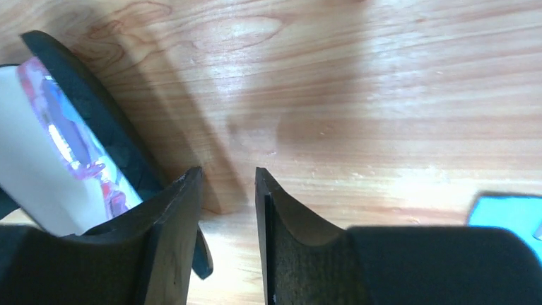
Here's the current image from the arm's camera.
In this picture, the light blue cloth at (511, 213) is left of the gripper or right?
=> Right for the light blue cloth.
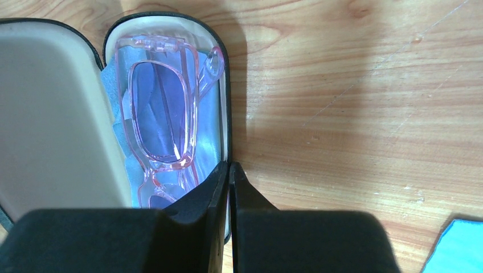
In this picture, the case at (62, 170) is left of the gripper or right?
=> Left for the case.
